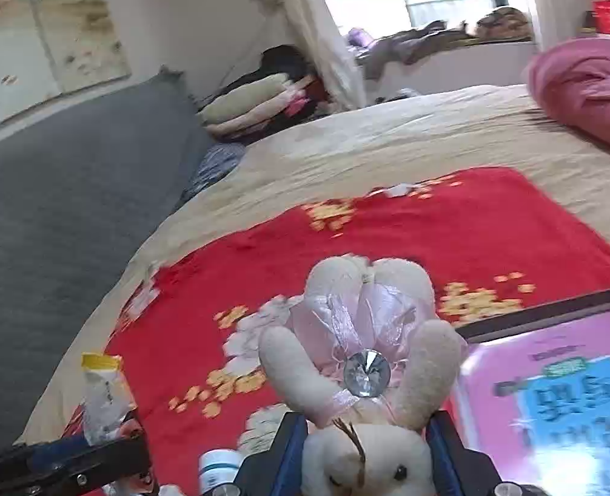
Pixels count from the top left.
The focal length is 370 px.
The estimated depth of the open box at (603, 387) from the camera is 9.5in.
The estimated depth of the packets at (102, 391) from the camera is 6.2in.
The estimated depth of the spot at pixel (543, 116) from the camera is 37.8in.
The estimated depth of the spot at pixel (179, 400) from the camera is 18.0in.
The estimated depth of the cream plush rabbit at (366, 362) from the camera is 4.6in.
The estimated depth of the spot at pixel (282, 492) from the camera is 3.0in.
